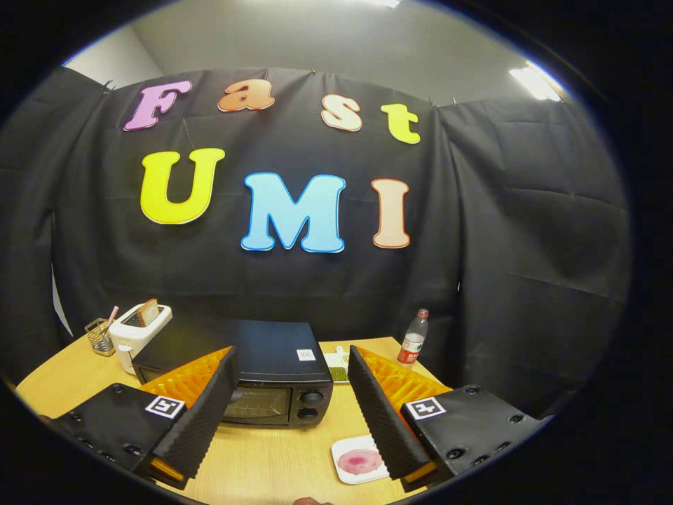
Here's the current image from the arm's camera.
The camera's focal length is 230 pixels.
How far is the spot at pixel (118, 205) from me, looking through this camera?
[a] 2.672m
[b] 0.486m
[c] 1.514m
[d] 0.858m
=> [b]
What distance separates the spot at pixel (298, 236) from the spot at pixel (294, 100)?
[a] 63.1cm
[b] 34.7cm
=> [a]
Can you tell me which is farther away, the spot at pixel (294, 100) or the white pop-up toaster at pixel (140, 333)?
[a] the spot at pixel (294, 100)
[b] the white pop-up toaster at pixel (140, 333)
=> [a]
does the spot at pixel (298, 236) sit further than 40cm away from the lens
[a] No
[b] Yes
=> [b]
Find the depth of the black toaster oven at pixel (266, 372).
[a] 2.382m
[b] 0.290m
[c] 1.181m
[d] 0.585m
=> [b]
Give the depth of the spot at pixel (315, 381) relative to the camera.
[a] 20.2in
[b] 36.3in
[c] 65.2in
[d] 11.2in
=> [d]
